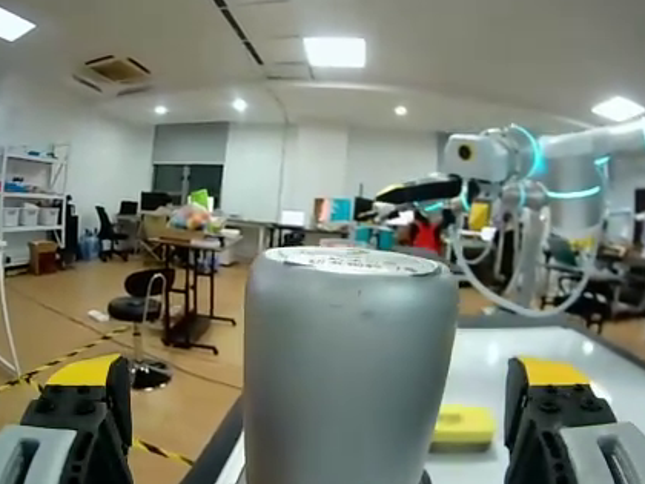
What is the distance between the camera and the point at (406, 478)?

About 5.9 cm.

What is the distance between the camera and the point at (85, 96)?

About 355.9 cm.

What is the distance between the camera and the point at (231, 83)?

About 367.7 cm.

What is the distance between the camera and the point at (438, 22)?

About 211.8 cm.

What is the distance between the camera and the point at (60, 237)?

About 352.0 cm.

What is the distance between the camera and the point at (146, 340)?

About 206.0 cm.

